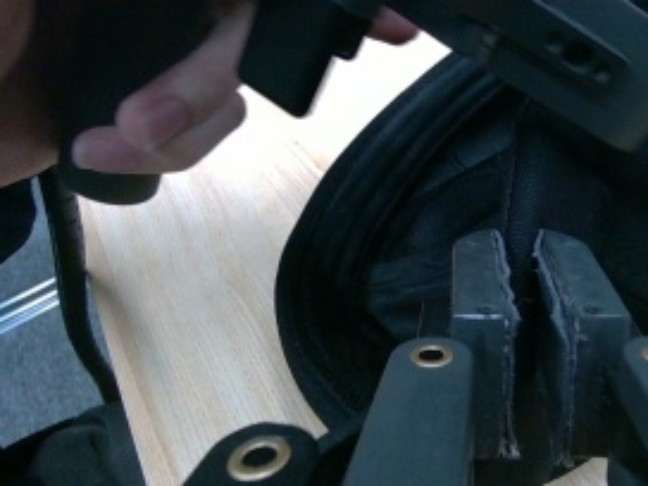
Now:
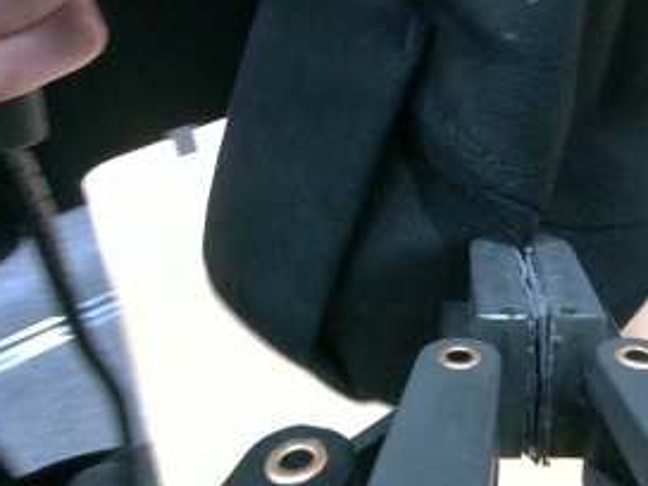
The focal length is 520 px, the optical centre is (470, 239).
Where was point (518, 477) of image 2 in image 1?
hidden
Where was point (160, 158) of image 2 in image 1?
hidden
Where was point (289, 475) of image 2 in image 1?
on the gripper
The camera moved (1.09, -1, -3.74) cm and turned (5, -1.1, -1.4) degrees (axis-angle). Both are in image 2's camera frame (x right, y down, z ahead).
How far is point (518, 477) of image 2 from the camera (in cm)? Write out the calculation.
In image 1: hidden, so can't triangulate
Estimated depth ~ 19.1 cm
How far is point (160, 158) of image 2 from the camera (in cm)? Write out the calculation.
In image 1: hidden, so can't triangulate
Estimated depth ~ 39.8 cm
